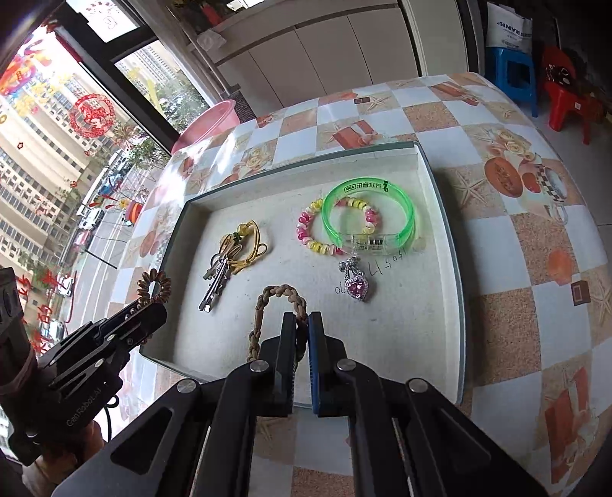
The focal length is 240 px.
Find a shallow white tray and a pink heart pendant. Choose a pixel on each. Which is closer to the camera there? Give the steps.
Shallow white tray: at (409, 330), depth: about 14.7 cm
Pink heart pendant: at (355, 285), depth: about 16.8 cm
Compare the depths: 14.7 < 16.8
Closer: shallow white tray
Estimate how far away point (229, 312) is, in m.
0.216
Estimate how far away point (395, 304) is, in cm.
15.8
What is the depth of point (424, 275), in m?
0.158
